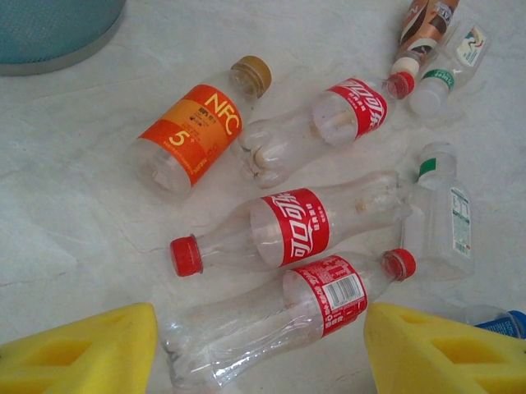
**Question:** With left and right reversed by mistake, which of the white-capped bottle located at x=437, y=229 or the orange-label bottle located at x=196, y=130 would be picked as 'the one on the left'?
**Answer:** the white-capped bottle

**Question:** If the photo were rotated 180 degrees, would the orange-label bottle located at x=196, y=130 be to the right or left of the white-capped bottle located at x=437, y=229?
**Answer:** right

